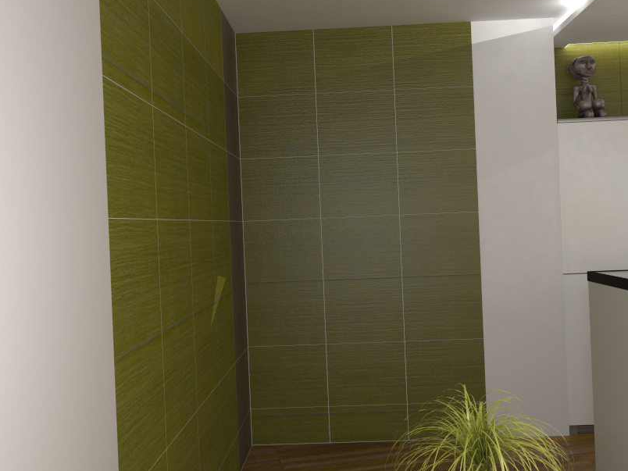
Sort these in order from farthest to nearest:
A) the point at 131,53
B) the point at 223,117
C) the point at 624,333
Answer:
the point at 223,117
the point at 624,333
the point at 131,53

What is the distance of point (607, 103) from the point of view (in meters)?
4.97

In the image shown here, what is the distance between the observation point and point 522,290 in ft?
14.9

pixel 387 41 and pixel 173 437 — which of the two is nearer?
pixel 173 437

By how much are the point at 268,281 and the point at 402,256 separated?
0.91 meters

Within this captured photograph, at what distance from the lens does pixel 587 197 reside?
4.52m

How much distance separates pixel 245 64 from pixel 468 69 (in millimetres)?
1475

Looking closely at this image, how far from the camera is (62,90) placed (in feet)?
5.64

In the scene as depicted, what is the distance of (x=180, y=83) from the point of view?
2986 mm

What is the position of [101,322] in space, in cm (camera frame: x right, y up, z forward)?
(-59, -24, 193)

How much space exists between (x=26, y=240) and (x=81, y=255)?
1.02 feet

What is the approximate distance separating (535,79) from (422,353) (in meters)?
1.96

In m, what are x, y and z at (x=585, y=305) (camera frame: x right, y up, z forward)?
(1.79, -0.46, 4.54)

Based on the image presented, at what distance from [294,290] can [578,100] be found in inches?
97.2

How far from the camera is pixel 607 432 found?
3663 millimetres

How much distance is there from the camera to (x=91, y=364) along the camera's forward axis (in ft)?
6.06

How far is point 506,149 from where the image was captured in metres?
4.54

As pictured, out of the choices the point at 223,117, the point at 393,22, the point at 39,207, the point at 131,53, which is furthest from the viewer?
the point at 393,22

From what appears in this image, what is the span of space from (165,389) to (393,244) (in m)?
2.35

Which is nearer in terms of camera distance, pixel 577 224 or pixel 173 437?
pixel 173 437

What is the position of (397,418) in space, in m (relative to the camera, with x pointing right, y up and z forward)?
(0.56, -1.21, 4.60)

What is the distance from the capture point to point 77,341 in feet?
5.77

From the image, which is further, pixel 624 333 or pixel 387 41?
pixel 387 41
